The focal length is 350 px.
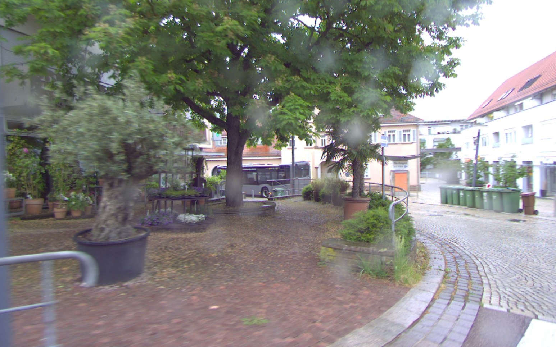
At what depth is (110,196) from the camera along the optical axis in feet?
14.7

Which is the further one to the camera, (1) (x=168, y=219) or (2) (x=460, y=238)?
(2) (x=460, y=238)

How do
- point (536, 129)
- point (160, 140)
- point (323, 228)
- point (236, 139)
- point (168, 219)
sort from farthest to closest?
point (536, 129), point (236, 139), point (323, 228), point (168, 219), point (160, 140)

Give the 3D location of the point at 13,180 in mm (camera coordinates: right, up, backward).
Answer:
(-7381, -191, -9778)

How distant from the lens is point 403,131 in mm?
38894

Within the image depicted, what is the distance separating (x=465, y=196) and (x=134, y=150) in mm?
19013

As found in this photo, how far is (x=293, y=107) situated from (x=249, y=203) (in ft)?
14.5

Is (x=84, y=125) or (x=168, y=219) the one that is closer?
(x=84, y=125)

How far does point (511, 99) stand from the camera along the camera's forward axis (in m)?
38.1

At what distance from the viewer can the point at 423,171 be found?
65249 millimetres

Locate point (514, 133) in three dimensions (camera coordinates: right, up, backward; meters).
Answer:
(22.87, 3.77, -34.64)

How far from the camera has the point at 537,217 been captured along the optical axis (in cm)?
1381

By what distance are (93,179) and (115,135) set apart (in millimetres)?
7594

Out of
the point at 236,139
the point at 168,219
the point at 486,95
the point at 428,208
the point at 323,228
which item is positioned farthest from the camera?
the point at 486,95

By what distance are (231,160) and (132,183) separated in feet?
20.2

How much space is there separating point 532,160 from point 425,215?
22895mm

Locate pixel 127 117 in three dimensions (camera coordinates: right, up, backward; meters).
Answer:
(-1.73, 0.62, -4.02)

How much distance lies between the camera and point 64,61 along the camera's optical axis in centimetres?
928

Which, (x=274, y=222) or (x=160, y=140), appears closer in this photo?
(x=160, y=140)

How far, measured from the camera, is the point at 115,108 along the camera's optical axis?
4.22 m

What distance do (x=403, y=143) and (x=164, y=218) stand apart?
115 feet

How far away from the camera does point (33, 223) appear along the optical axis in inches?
269

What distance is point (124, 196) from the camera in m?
4.60
